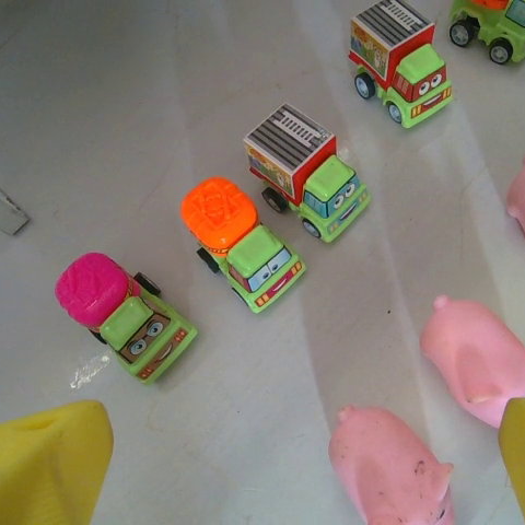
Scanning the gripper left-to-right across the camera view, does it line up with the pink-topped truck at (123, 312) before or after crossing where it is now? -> before
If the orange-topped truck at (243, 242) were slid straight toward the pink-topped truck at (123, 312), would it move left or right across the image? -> left
